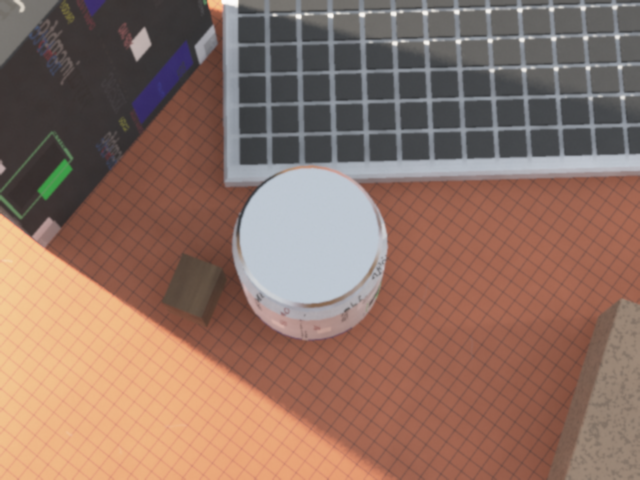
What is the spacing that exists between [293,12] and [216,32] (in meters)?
0.05

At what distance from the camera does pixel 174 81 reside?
734 mm

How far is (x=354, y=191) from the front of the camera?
63.7cm

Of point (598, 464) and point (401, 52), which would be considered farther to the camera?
point (401, 52)

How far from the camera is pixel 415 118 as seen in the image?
0.73 meters

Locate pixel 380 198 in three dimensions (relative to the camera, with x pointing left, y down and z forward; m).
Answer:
(-0.036, -0.025, 0.734)

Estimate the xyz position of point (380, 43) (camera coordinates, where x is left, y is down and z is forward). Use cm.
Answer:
(-3.6, -11.7, 73.9)

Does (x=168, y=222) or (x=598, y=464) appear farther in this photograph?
(x=168, y=222)

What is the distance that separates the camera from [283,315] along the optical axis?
64.2 centimetres

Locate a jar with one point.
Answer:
[310, 252]

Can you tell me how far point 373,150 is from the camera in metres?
0.72

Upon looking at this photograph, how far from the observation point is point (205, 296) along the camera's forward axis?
68.7cm

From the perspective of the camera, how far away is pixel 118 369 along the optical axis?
71.2 centimetres

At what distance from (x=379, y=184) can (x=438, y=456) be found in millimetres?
163

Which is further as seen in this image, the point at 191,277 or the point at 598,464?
the point at 191,277

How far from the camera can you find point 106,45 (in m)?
0.62

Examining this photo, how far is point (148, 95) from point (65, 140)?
0.255ft

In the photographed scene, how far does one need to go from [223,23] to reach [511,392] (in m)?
0.28
